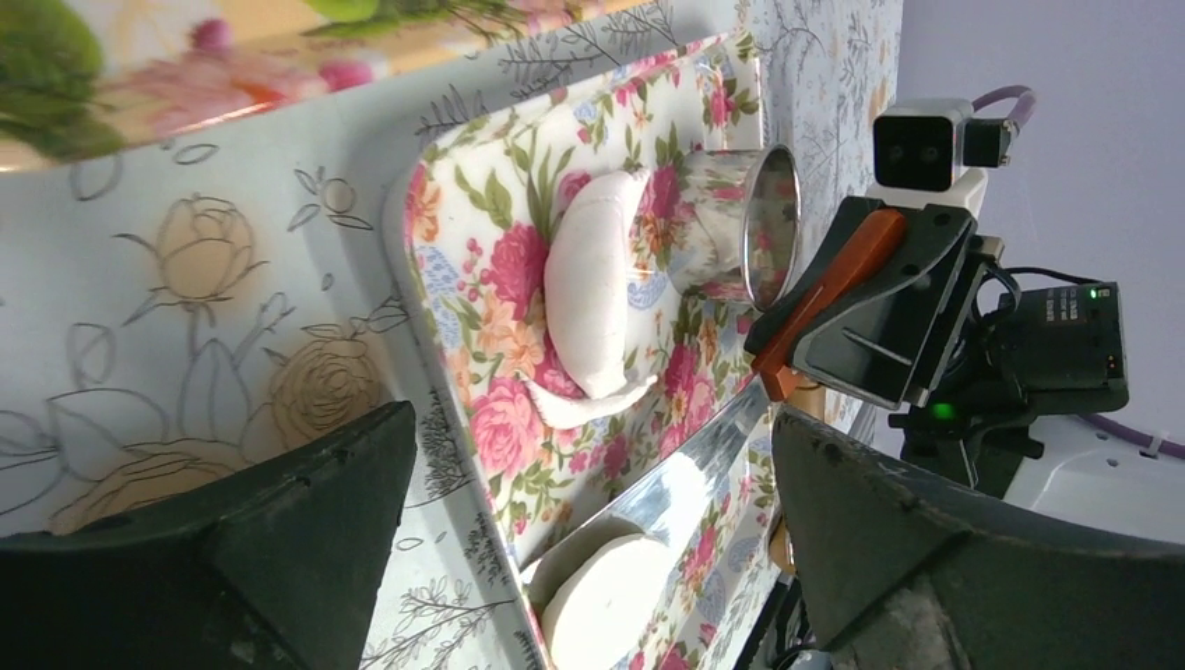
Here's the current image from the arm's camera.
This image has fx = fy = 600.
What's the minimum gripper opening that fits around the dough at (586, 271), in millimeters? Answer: Close to 24 millimeters.
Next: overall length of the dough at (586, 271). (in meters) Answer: That's around 0.068 meters.
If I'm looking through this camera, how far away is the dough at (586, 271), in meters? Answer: It's roughly 0.178 meters from the lens.
